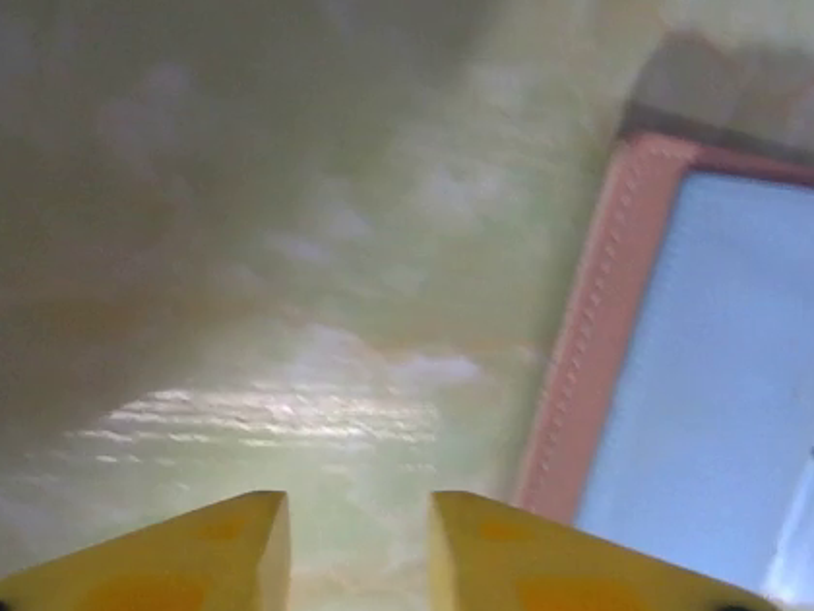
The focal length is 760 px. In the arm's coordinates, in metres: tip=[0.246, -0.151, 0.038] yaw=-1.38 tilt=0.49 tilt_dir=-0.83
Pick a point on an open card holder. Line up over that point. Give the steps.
Open card holder: at (756, 400)
Where the gripper would land: (285, 390)
Offset right in the image ≈ 0.093 m
Offset up in the image ≈ -0.014 m
Image right, in the arm's axes = (cos(yaw), sin(yaw)) = (cos(-1.38), sin(-1.38)) = (0.190, -0.982)
Image up, in the arm's axes = (-sin(yaw), cos(yaw)) = (0.982, 0.190)
Move = offset right × image right + offset up × image up = 0.093 × (0.190, -0.982) + (-0.014) × (0.982, 0.190) = (0.004, -0.094) m
Target = tip + move = (0.246, -0.151) + (0.004, -0.094) = (0.250, -0.245) m
Length of the move = √(0.004² + (-0.094)²) = 0.094 m
Lined up to begin with (within 0.02 m)? 0.094 ≥ 0.02, so no
